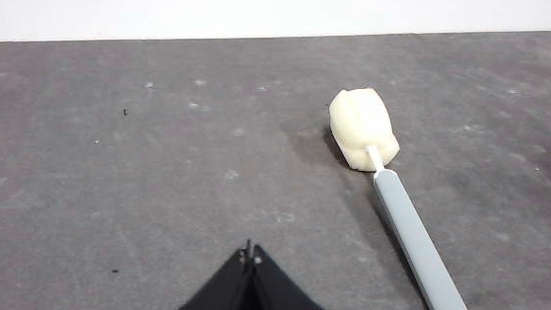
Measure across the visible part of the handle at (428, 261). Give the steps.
Physical size ≈ 1.9 cm
Opposite edges: (412, 270), (438, 257)
Apparent size = sqrt((438 - 412)^2 + (270 - 257)^2) = 29 px
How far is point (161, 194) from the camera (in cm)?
36.5
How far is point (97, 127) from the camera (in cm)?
46.2
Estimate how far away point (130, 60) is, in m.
0.64
